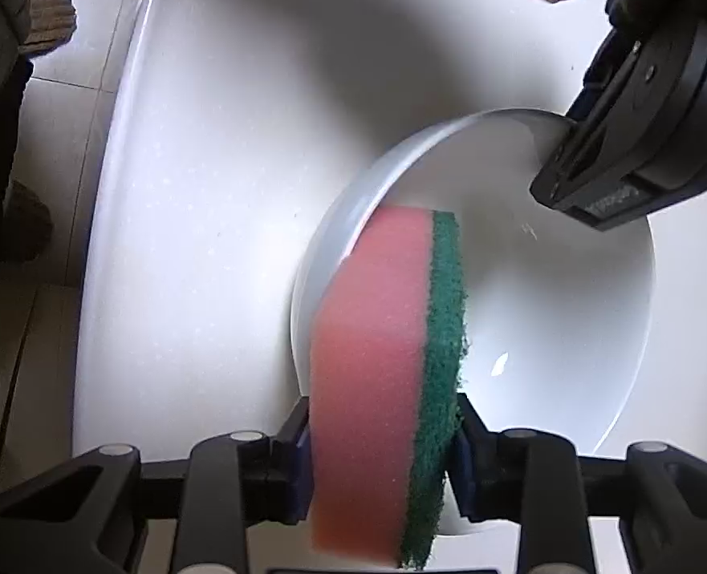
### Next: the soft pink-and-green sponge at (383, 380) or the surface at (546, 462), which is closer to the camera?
surface at (546, 462)

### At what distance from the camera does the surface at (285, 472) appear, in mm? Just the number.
99

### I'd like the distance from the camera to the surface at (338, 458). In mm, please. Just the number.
115

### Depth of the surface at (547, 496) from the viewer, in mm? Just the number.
76

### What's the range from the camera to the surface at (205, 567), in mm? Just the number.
62

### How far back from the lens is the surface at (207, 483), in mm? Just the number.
81

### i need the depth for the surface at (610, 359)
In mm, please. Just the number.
188

